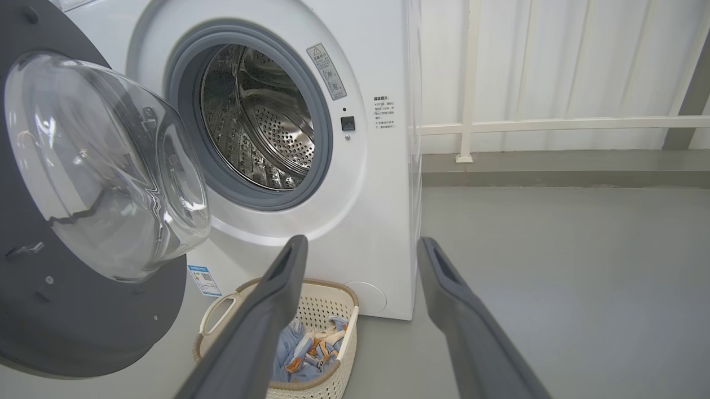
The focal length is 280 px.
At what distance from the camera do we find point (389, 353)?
57.1 centimetres

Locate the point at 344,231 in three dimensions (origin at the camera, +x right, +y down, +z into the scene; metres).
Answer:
(-0.021, 0.062, 0.531)

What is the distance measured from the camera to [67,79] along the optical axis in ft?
0.86

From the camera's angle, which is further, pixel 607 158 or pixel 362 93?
pixel 607 158

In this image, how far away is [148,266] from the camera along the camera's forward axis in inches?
12.62

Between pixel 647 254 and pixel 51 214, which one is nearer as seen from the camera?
pixel 51 214

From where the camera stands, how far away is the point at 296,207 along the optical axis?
0.56 metres

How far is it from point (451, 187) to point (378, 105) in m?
0.91

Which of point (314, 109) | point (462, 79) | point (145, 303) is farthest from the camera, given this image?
point (462, 79)

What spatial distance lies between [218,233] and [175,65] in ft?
1.11

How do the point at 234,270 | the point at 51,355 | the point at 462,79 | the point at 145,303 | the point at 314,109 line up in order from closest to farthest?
the point at 51,355 → the point at 145,303 → the point at 314,109 → the point at 234,270 → the point at 462,79

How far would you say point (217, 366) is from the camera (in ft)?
0.17

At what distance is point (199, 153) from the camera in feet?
1.82

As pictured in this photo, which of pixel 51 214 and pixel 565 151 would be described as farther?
pixel 565 151

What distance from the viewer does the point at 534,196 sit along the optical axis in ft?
3.57

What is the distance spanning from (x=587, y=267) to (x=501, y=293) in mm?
259

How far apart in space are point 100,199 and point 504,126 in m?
1.27

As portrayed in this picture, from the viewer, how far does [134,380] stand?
0.57 m

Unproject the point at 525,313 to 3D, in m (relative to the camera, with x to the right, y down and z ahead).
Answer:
(0.379, 0.255, 0.618)

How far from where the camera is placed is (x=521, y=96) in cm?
108.7

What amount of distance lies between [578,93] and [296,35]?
1.15 meters

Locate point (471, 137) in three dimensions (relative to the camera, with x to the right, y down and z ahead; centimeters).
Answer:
(52.3, -28.1, 125.2)

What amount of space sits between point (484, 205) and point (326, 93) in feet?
2.80
